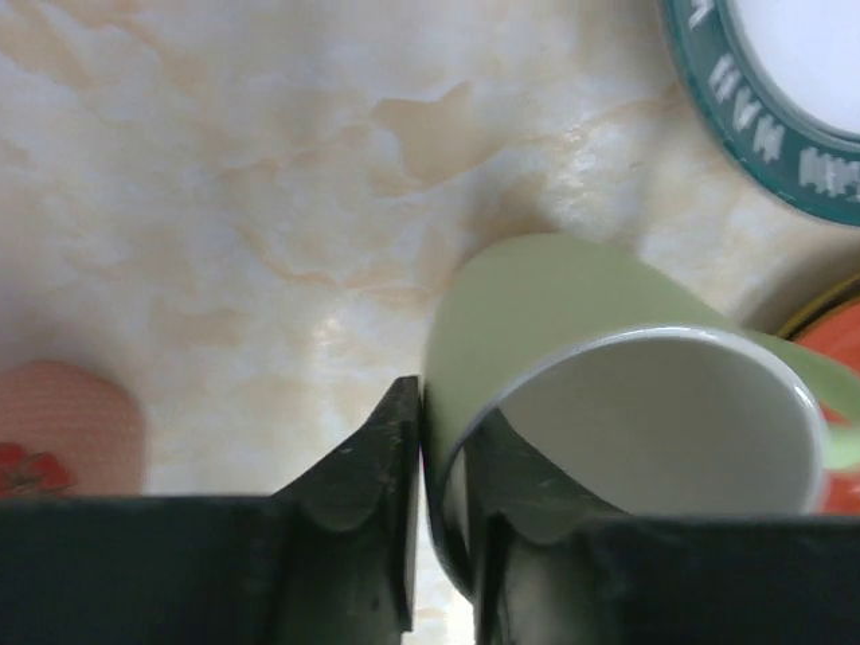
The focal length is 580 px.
Query: After mirroring the image left-to-right, is the green mug at pixel x=664, y=402 on the right or left side?
Result: left
Query: Excluding the object nearer the right edge of the view, which one remains, the green mug at pixel x=664, y=402 or the pink mug at pixel x=31, y=433?
Result: the pink mug
Query: Is it true that the pink mug at pixel x=31, y=433 is anywhere but the right half of the image?
Result: yes
